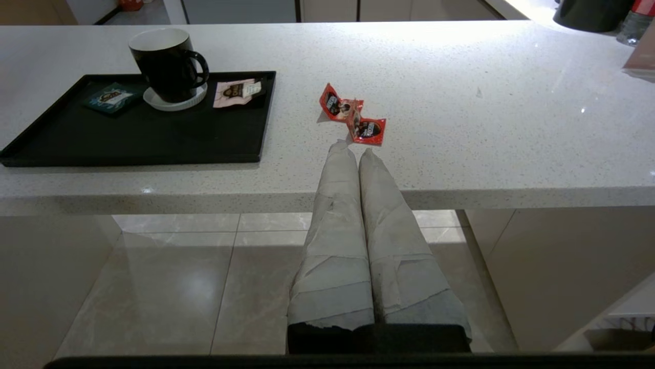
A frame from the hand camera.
Q: Given the sachets at 353,115 and the spot at pixel 111,234, return the one farther from the camera. Answer in a sentence.
A: Comparing the sachets at 353,115 with the spot at pixel 111,234, the object at greater depth is the spot at pixel 111,234.
Q: For my depth test, please say which of the spot at pixel 98,60 and the tray at 128,149 is the farther object. Answer in a sentence.
A: Of the spot at pixel 98,60 and the tray at 128,149, the camera is farther from the spot at pixel 98,60.
Q: camera to the spot at pixel 79,309 distance pls
No need to be exact. Answer in a sentence.
A: Looking through the camera, the spot at pixel 79,309 is about 1.24 metres away.
Q: What is the distance between the sachets at 353,115 and the tray at 128,149, measured point to point? No need to be exact. Answer in a sentence.
A: Taking depth into account, the sachets at 353,115 and the tray at 128,149 are 0.32 metres apart.
